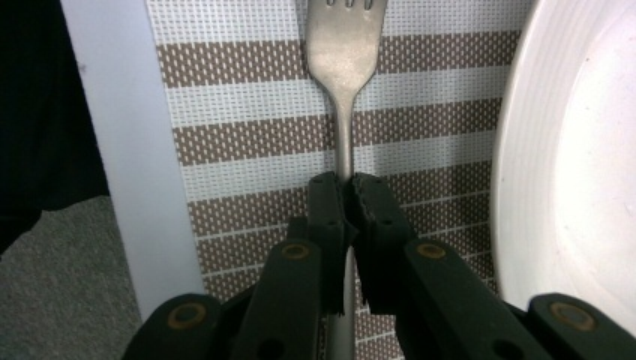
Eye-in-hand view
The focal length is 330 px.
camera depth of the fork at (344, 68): 8.0 cm
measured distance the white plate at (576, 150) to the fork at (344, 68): 10.4 cm
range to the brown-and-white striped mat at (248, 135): 10.0 cm
